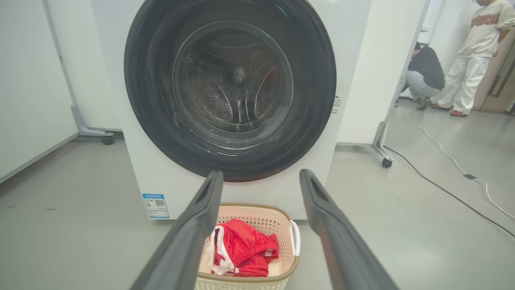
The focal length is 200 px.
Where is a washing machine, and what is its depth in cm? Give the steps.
Position in the image: (231, 69)
Opposite edges: (117, 109), (342, 109)
Apparent size = 342 - 117 = 225 px
Actual size ≈ 55.5 cm
Depth = focal length × actual size / apparent size = 200 × 55.5 / 225 = 49.3 cm
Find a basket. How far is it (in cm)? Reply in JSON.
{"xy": [270, 220], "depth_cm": 56.5}
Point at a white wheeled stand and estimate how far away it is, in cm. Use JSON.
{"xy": [85, 131], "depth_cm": 101.3}
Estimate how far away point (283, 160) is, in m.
0.512
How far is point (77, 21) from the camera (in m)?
0.806
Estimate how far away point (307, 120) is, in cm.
47.4
